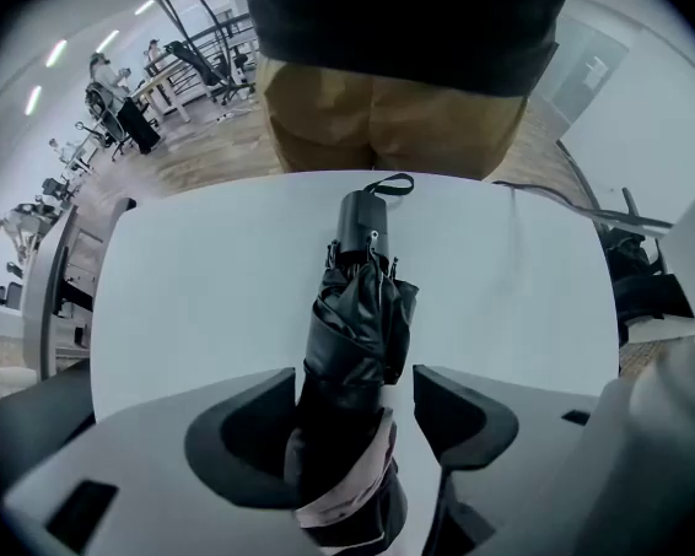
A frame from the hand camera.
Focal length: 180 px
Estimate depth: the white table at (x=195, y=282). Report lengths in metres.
Close to 0.149m.
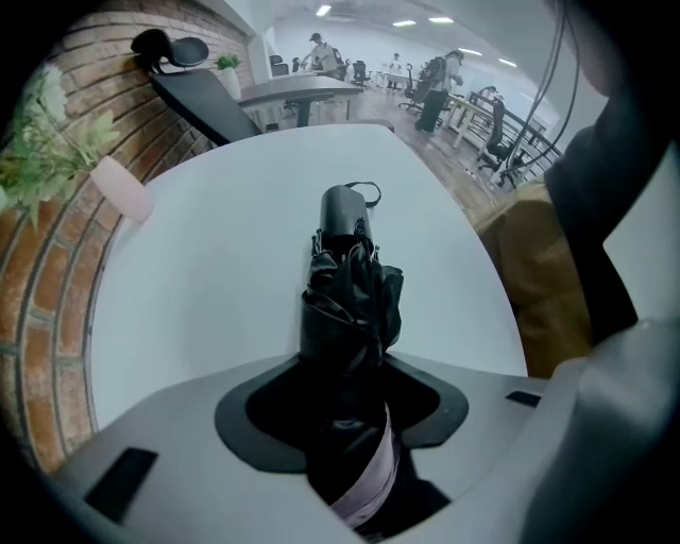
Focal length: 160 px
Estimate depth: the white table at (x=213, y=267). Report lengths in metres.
Close to 0.133m.
